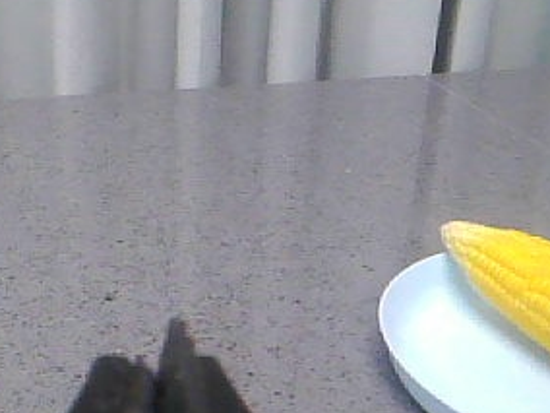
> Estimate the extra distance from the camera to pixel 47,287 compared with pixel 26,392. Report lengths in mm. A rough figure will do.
85 millimetres
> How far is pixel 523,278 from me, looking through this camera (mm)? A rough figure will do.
462 millimetres
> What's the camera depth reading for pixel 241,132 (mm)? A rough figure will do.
725 millimetres
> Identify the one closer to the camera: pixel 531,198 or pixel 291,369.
pixel 291,369
